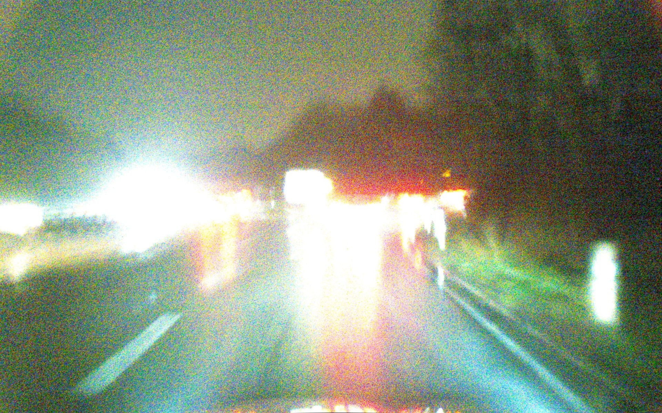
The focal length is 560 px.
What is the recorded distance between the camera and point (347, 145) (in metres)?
42.0

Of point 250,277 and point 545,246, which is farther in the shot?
point 545,246

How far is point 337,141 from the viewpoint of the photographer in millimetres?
42039

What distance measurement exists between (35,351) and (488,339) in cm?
477

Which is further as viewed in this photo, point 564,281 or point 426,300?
point 564,281

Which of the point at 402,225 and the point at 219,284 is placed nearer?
the point at 219,284

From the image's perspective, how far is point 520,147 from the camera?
65.7 ft

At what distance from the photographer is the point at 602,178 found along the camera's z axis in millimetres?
15059

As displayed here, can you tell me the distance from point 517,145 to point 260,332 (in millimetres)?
15658

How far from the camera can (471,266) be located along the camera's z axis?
12.7 metres

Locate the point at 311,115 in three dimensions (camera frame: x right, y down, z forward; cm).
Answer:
(-189, -626, 4169)

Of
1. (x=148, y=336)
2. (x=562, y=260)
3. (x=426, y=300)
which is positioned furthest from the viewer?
(x=562, y=260)

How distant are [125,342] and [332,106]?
121 ft

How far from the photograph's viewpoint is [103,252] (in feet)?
56.1

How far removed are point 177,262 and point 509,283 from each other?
7.69 meters

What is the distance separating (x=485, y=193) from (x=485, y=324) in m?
20.5

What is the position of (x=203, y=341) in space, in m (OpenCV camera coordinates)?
(-1.44, 1.44, 6.04)

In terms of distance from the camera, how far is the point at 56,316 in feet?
24.3

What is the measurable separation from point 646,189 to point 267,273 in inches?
434

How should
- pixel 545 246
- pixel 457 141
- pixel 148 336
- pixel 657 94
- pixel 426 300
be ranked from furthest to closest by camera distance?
pixel 457 141
pixel 657 94
pixel 545 246
pixel 426 300
pixel 148 336

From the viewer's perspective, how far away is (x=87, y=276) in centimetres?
1144

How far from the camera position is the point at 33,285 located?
10014 mm

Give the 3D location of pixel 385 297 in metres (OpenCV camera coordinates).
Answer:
(0.77, 1.42, 8.72)
